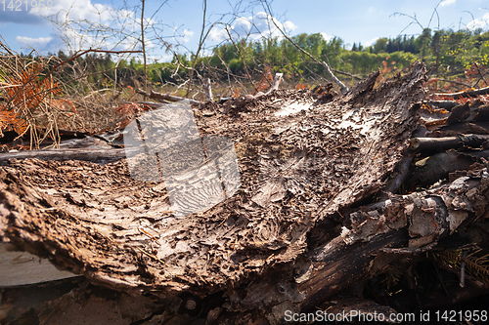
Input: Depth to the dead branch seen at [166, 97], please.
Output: 1.186 meters.
